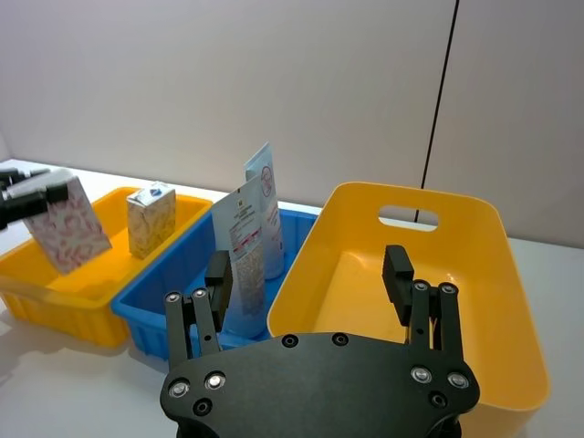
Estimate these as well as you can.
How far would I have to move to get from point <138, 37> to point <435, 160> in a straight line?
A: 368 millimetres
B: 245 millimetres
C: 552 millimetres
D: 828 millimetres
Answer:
C
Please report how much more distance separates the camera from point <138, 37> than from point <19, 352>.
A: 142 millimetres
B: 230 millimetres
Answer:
B
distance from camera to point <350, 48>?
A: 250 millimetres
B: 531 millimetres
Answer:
B
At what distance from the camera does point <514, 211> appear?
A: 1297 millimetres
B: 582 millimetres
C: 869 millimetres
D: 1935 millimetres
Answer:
B
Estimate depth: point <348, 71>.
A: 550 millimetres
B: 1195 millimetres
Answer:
A
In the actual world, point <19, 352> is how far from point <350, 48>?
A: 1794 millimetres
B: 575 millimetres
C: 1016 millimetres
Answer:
B
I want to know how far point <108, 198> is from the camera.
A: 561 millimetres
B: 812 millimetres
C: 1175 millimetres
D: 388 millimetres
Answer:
A
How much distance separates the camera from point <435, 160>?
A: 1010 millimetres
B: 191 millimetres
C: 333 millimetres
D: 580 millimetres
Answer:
D
